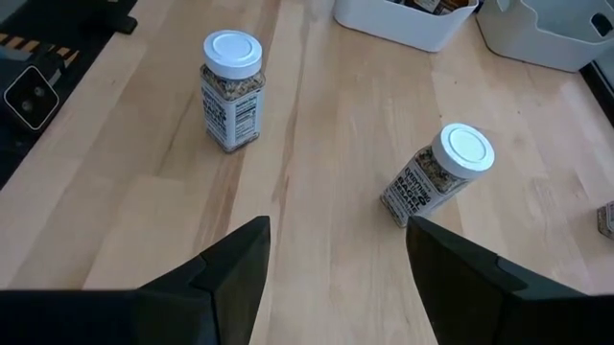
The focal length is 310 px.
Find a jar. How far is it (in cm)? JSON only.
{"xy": [455, 159], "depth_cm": 22.6}
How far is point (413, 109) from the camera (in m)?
0.405
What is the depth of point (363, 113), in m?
0.382
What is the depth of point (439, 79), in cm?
45.2
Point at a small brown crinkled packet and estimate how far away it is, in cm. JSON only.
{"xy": [606, 211], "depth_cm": 35.7}
